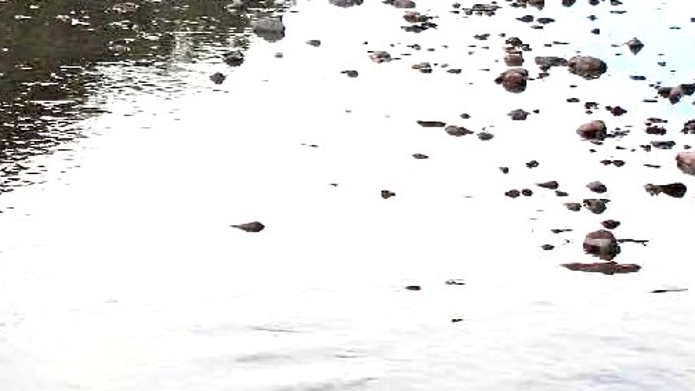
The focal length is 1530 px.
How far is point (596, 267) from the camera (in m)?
7.156
